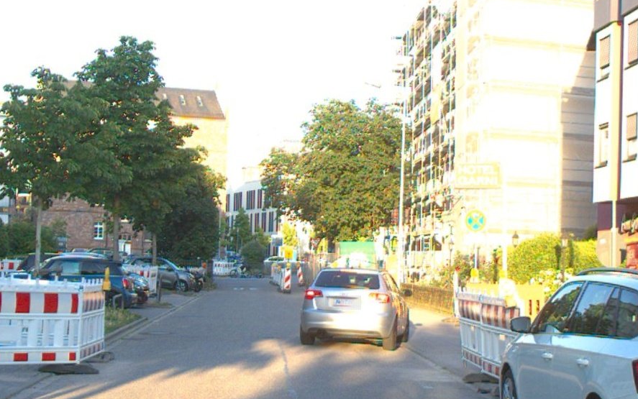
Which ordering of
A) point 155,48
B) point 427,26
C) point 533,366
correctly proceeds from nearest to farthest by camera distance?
point 533,366 < point 155,48 < point 427,26

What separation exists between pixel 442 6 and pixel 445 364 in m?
52.2

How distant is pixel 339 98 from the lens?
67.2m

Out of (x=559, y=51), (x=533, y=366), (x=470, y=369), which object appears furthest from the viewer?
(x=559, y=51)

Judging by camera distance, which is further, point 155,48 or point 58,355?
point 155,48

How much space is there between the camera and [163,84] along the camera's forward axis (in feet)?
125

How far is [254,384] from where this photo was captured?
536 inches

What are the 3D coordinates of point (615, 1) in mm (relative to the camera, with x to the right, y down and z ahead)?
(9632, -6114, 38400)

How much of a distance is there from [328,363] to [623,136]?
922 inches

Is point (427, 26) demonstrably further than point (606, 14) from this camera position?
Yes

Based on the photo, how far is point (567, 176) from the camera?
5381 centimetres

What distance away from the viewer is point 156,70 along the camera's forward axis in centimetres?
3906

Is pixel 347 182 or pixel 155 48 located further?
pixel 347 182

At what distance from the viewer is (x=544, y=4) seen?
53.7m

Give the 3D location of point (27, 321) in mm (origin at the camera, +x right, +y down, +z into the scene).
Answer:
(-4382, 1749, 17276)

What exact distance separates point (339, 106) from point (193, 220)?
34.8 ft

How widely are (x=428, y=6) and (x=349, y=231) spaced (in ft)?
41.6

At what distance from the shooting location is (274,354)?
1836cm

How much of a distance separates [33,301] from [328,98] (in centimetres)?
5405

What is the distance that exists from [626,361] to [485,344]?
7.74m

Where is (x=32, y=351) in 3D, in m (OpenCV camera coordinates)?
(-3.62, 1.83, 14.53)

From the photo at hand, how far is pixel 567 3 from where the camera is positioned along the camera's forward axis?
54124 millimetres

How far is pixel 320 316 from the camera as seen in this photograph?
20.3 metres
